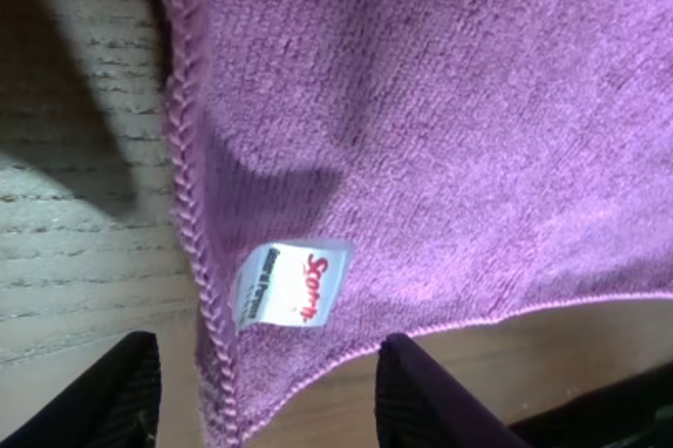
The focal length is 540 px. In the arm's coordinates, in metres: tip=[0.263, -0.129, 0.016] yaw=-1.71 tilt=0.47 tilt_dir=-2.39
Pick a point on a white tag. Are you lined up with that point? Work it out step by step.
White tag: pixel (289, 277)
Where the gripper would land: (217, 260)
Offset right in the picture ≈ 0.017 m
Offset up in the picture ≈ -0.016 m
Picture right, in the arm's axes = (cos(yaw), sin(yaw)) = (cos(-1.71), sin(-1.71)) = (-0.139, -0.990)
Picture up, in the arm's axes = (-sin(yaw), cos(yaw)) = (0.990, -0.139)
Move = offset right × picture right + offset up × picture up = 0.017 × (-0.139, -0.990) + (-0.016) × (0.990, -0.139) = (-0.018, -0.015) m
Goal = tip + move = (0.263, -0.129) + (-0.018, -0.015) = (0.245, -0.144) m
Distance to move = √((-0.018)² + (-0.015)²) = 0.023 m
Lined up (within 0.02 m)? 0.023 ≥ 0.02, so no
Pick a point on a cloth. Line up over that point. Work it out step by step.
Cloth: pixel (481, 77)
Where the gripper would land: (217, 260)
Offset right in the picture ≈ 0.057 m
Offset up in the picture ≈ 0.031 m
Picture right, in the arm's axes = (cos(yaw), sin(yaw)) = (cos(-1.71), sin(-1.71)) = (-0.139, -0.990)
Picture up, in the arm's axes = (-sin(yaw), cos(yaw)) = (0.990, -0.139)
Move = offset right × picture right + offset up × picture up = 0.057 × (-0.139, -0.990) + 0.031 × (0.990, -0.139) = (0.023, -0.061) m
Goal = tip + move = (0.263, -0.129) + (0.023, -0.061) = (0.286, -0.190) m
Distance to move = √(0.023² + (-0.061)²) = 0.065 m
Lined up before the move (within 0.02 m)? 0.065 ≥ 0.02, so no
